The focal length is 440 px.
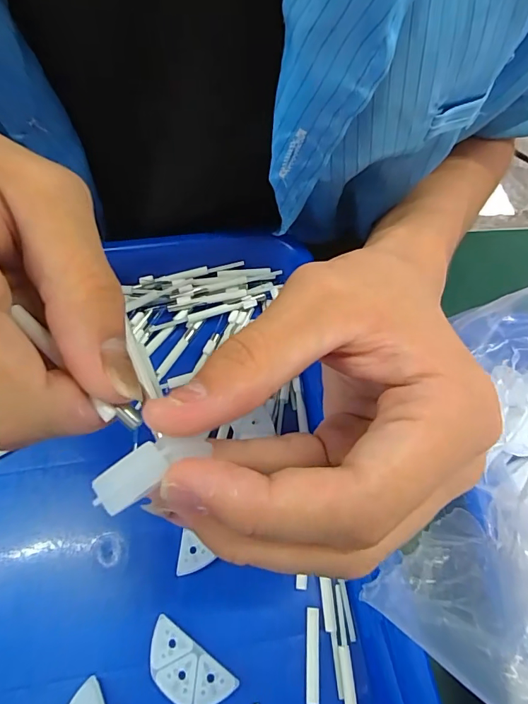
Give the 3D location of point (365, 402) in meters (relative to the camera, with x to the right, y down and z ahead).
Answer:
(0.038, 0.018, 0.164)

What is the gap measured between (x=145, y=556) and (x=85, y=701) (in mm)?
54

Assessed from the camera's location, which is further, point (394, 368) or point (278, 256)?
point (278, 256)

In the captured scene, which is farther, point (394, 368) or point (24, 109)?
point (24, 109)

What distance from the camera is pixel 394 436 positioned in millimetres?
109

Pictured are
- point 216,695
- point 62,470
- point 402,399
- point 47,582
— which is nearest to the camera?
point 402,399

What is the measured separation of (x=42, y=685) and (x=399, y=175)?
273 mm

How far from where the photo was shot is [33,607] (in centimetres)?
19.1

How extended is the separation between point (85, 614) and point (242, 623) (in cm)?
6.9

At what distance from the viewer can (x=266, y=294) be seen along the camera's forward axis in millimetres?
262

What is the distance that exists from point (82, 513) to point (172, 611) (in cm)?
6.3

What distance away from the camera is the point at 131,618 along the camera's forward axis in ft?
0.621

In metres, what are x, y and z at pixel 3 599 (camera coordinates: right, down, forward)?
(-0.114, 0.109, 0.191)

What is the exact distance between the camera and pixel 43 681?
0.177 m

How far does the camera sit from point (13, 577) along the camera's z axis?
0.643 ft

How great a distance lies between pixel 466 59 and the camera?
0.157 meters

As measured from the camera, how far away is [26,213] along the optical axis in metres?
0.115

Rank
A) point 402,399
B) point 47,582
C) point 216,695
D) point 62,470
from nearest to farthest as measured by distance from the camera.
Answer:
point 402,399 → point 216,695 → point 47,582 → point 62,470

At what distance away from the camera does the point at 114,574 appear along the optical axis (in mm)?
199

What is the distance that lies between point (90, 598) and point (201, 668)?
57mm

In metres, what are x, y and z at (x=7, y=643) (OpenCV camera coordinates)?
(-0.107, 0.122, 0.183)

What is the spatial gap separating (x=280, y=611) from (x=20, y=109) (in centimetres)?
25.0
